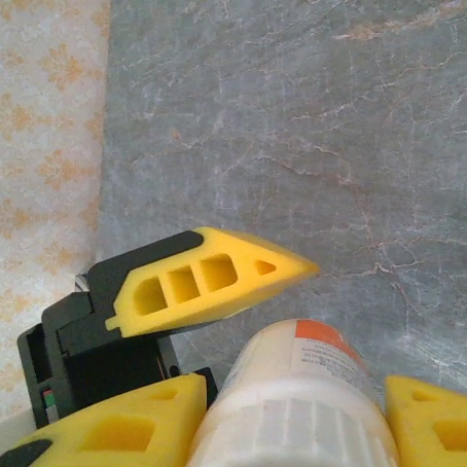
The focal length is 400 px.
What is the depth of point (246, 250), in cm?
12.4
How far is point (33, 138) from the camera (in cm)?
54.1
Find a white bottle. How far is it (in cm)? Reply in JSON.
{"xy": [294, 424], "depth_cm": 6.4}
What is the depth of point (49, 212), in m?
0.596
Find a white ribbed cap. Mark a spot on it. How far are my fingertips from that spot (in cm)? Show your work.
Where the fingertips would meet: pixel (296, 394), depth: about 9.3 cm
White ribbed cap: pixel (281, 446), depth: about 5.9 cm
Ahead = object depth - fingertip depth = 5.9 - 9.3 = -3.4 cm
Right of the fingertips: about -0.2 cm
Down from the fingertips: about -0.5 cm
Straight-line distance = sqrt(ahead^2 + right^2 + down^2) = sqrt((-3.4)^2 + (-0.2)^2 + (-0.5)^2) = 3.4 cm
